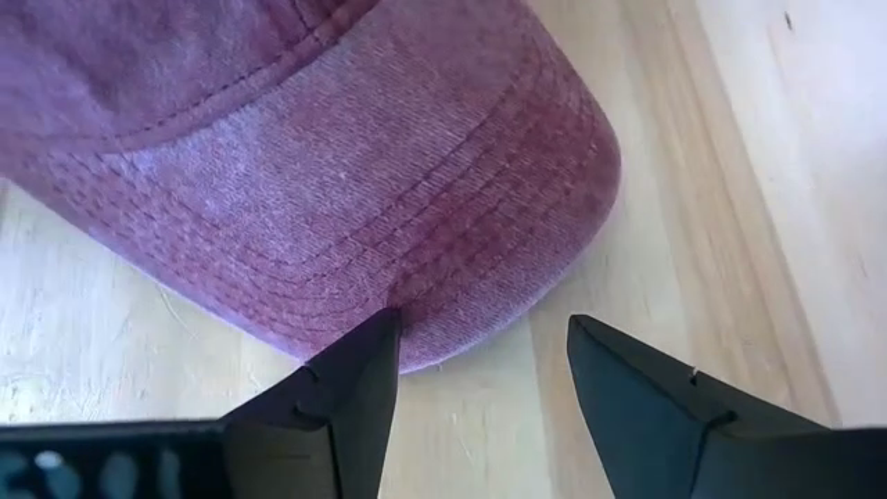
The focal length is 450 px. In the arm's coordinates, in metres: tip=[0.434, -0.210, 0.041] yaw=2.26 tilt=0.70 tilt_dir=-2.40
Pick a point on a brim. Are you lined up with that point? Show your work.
Brim: pixel (458, 264)
Going straight down, the gripper lands at: (487, 337)
Gap right in the picture ≈ -0.007 m
Gap up in the picture ≈ 0.018 m
Picture right, in the arm's axes = (cos(yaw), sin(yaw)) = (cos(2.26), sin(2.26)) = (-0.636, 0.772)
Picture up, in the arm's axes = (-sin(yaw), cos(yaw)) = (-0.772, -0.636)
Move = gap right × picture right + gap up × picture up = -0.007 × (-0.636, 0.772) + 0.018 × (-0.772, -0.636) = (-0.009, -0.017) m
New position = tip + move = (0.434, -0.210) + (-0.009, -0.017) = (0.425, -0.227) m
Distance to move = √((-0.009)² + (-0.017)²) = 0.019 m
Lined up (within 0.02 m)? 0.019 < 0.02, so yes
